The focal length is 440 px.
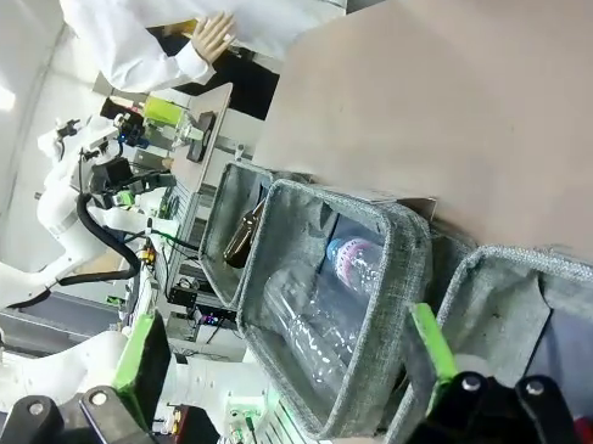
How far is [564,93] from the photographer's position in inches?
12.66

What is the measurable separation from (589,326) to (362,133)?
43.0cm

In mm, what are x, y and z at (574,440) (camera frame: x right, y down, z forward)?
(62, 49, 76)

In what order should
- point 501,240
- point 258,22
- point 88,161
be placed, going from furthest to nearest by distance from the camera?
point 258,22 > point 88,161 > point 501,240

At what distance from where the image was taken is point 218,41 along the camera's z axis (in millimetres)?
973

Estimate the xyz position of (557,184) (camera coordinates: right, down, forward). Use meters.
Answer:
(0.213, -0.028, 0.316)

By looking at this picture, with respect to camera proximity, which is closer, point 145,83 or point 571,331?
point 571,331

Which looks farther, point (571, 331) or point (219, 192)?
point (219, 192)

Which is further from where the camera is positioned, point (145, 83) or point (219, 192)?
point (145, 83)

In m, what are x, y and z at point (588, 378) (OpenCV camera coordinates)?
(0.200, 0.108, 0.242)

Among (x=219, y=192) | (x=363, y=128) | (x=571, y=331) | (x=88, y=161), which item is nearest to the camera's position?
(x=571, y=331)

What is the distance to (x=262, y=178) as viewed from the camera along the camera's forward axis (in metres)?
0.887

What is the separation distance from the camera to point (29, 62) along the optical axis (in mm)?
4055

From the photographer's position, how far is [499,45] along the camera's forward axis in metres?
0.403

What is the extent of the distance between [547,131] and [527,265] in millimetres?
134

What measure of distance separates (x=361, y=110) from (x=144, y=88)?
651 millimetres

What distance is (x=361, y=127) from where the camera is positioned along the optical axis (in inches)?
24.67

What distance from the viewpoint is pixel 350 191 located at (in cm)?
60.9

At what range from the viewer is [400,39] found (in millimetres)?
586

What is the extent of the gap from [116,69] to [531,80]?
954mm

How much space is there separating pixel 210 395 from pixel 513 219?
30.62 inches

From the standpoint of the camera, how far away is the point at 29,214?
4873mm

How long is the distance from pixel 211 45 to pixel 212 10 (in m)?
0.097
